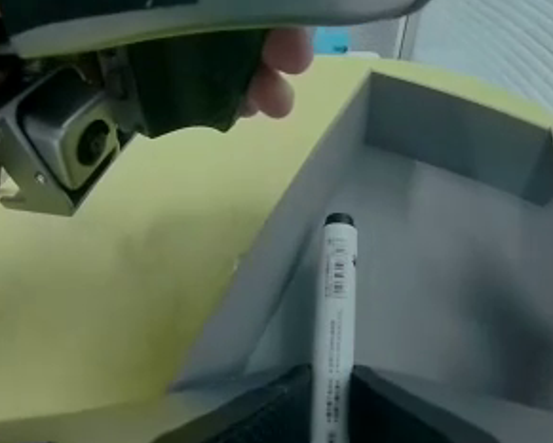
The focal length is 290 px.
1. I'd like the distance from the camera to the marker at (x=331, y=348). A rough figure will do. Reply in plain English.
Somewhere near 0.10 metres.
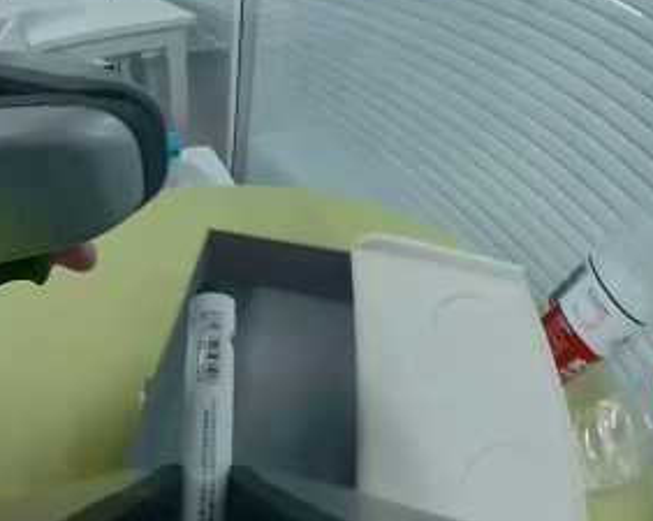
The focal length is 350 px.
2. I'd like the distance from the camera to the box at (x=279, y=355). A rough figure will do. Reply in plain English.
Somewhere near 0.26 metres.
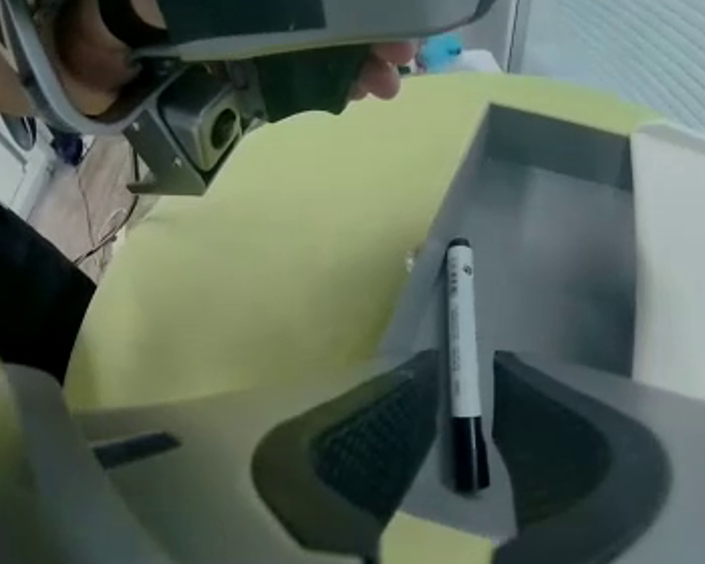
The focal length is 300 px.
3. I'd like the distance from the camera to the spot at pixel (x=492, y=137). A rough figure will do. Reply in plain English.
Somewhere near 0.21 metres.
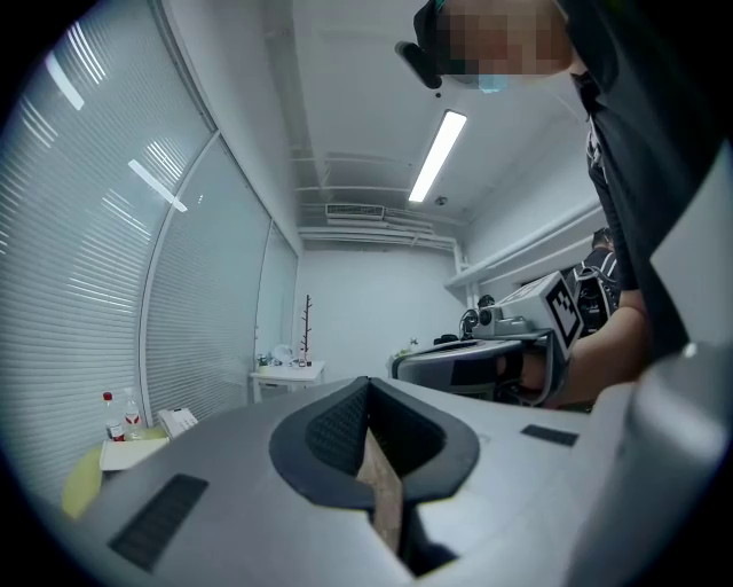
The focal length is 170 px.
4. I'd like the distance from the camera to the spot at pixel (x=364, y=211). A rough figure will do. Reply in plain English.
Somewhere near 2.59 metres.
